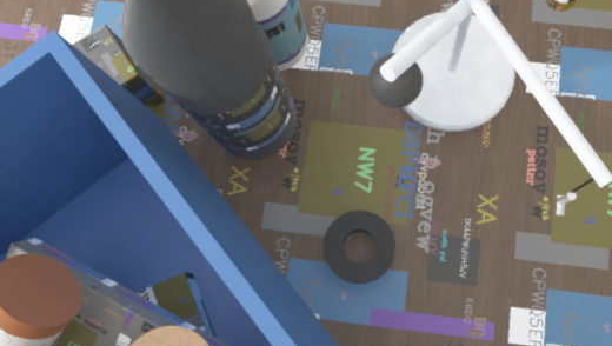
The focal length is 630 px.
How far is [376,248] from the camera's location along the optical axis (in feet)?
1.977

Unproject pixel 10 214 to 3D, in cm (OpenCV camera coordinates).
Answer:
(-26.9, 3.8, 61.1)

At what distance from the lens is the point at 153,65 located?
426 millimetres

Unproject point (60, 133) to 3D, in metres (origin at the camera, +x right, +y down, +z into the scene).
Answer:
(-0.204, -0.033, 0.554)

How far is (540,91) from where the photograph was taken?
45.2 cm

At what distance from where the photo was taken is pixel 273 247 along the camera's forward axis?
2.082ft

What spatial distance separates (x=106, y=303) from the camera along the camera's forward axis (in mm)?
511

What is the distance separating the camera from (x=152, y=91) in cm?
64.8

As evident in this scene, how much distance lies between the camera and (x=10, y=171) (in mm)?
552

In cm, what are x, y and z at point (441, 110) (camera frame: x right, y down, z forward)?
(13.7, -6.3, 62.8)

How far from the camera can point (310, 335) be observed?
483 mm

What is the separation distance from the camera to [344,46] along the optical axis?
0.670 meters
